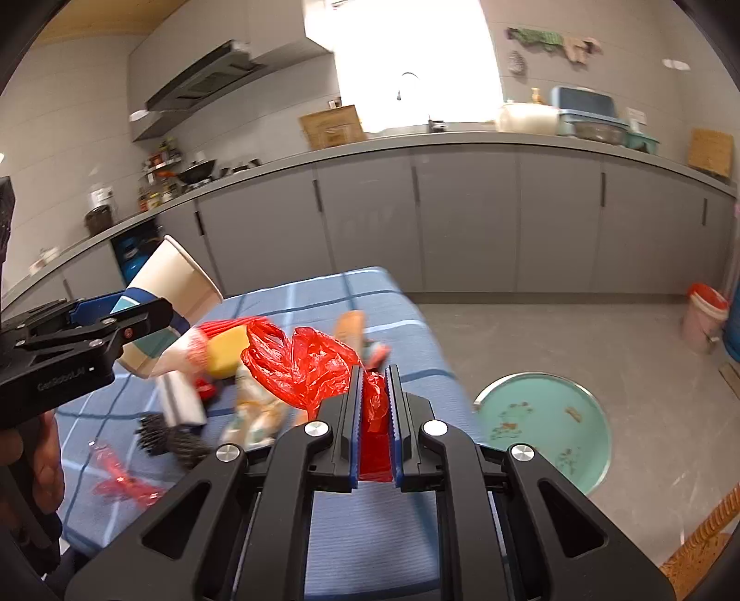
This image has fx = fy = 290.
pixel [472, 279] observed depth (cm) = 122
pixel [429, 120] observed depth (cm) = 128
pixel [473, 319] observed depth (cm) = 121
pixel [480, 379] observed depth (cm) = 91
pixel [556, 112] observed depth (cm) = 78
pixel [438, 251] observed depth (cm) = 120
